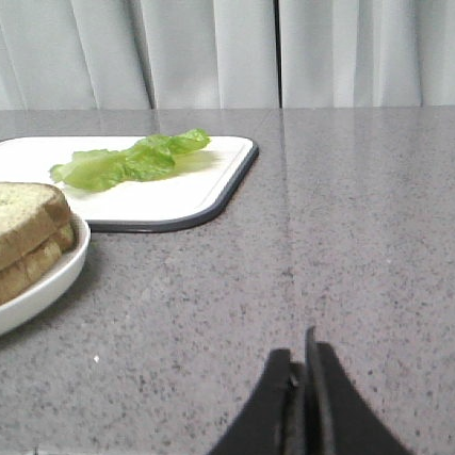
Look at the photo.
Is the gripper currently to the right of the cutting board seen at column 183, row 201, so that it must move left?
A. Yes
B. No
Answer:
A
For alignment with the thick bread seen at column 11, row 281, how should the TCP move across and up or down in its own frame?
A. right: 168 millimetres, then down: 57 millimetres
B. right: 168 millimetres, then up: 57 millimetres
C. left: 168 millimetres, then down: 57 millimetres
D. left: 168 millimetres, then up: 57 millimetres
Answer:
C
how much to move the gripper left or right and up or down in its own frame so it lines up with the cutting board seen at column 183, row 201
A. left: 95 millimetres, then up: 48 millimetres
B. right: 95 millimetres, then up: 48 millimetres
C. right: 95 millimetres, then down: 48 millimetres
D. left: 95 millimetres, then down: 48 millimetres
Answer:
D
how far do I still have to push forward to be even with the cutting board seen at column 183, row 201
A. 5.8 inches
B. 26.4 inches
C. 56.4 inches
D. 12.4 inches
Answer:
D
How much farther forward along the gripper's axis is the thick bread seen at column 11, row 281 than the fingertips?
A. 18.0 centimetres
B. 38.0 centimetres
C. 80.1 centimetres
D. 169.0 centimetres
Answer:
A
